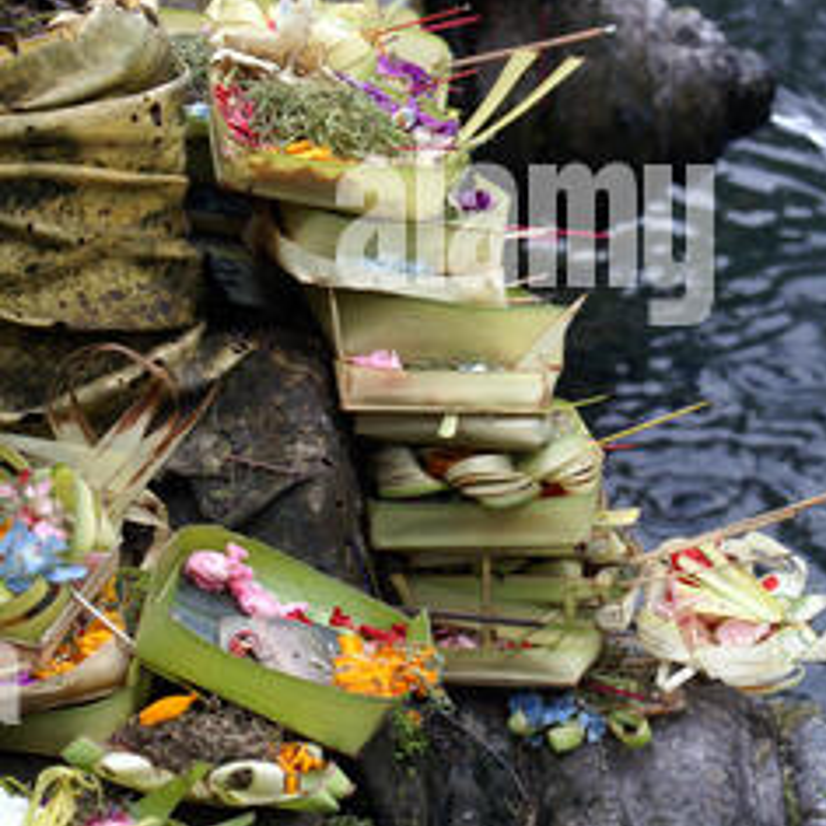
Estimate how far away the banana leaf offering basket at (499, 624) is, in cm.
403.9
